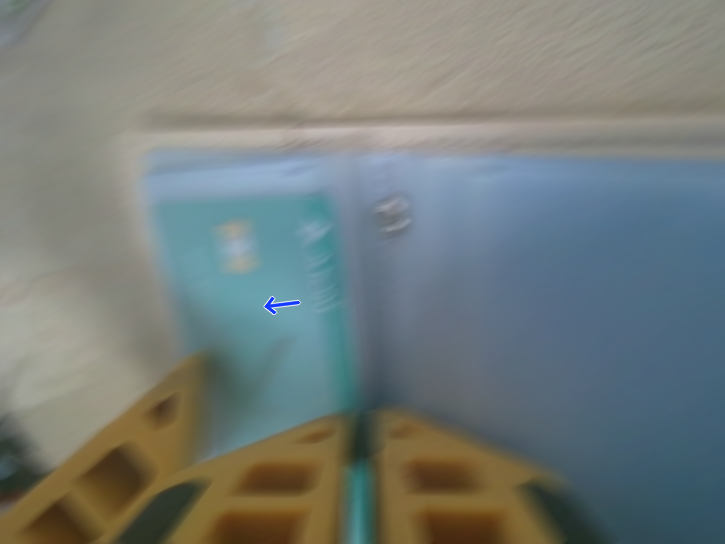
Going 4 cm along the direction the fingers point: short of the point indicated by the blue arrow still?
No
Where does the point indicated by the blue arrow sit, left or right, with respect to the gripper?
Easy: left.
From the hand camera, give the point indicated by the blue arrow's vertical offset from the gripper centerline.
That's 2.1 cm up, gripper frame.
